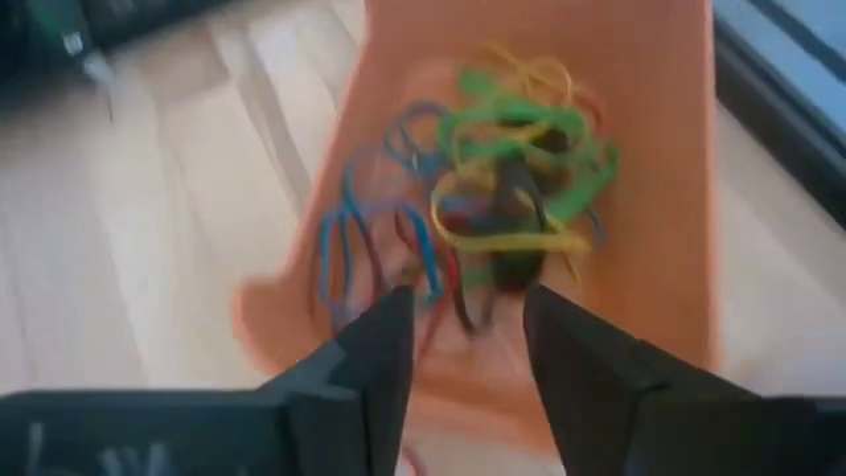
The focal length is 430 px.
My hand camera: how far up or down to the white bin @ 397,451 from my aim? No white bin in view, so I can't say.
At which pixel can you see the bin, and how far away, in centimeters? 661,198, 16.3 centimetres
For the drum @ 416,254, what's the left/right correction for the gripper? This photo doesn't show any drum.
